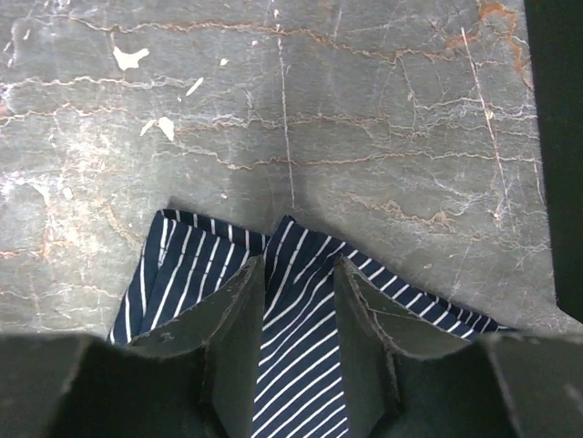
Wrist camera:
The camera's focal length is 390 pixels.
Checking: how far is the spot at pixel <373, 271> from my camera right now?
0.170 m
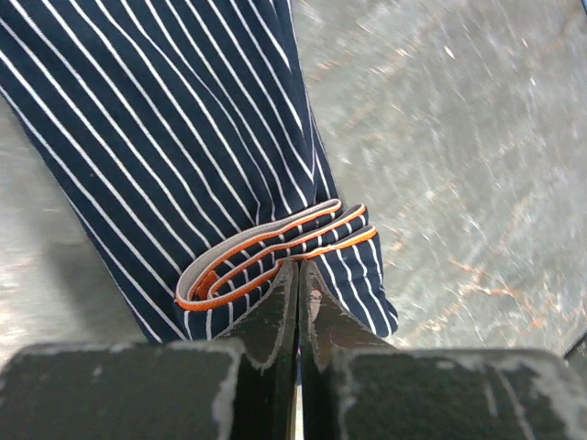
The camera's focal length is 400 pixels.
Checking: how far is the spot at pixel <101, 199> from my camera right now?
0.127 m
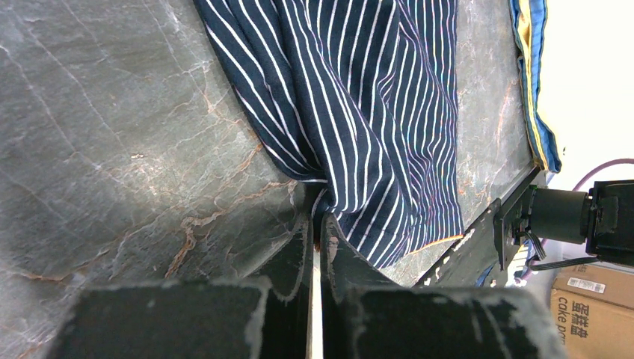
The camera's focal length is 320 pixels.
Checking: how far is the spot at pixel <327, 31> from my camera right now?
0.153 m
